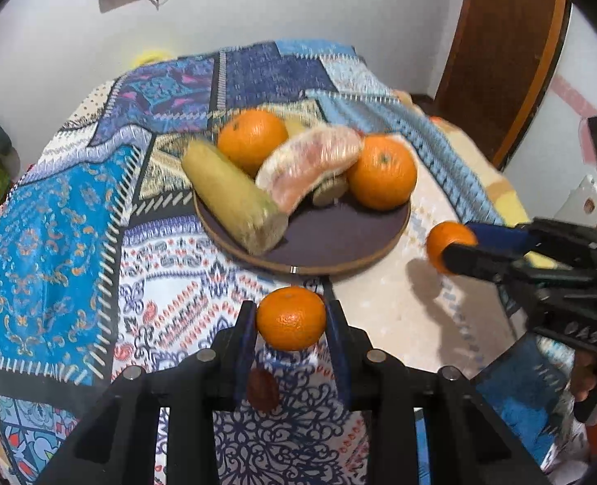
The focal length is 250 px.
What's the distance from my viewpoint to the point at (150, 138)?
That's 26.0 cm.
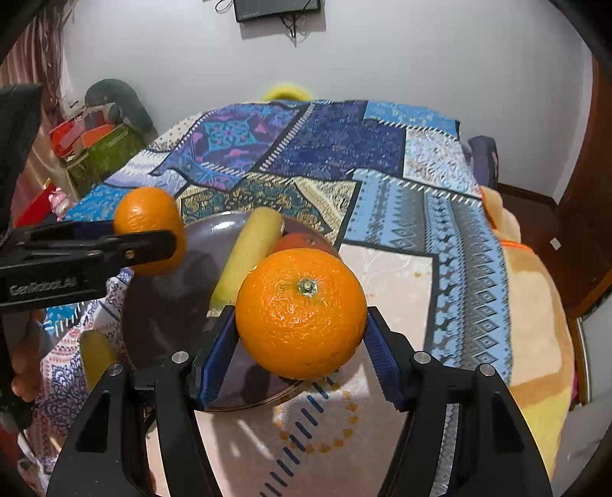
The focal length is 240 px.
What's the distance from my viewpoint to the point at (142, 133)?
That's 113.5 cm.
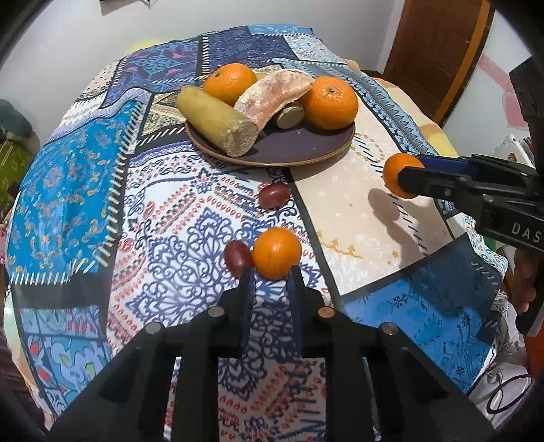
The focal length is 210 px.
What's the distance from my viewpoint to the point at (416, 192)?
That's 11.3 cm.
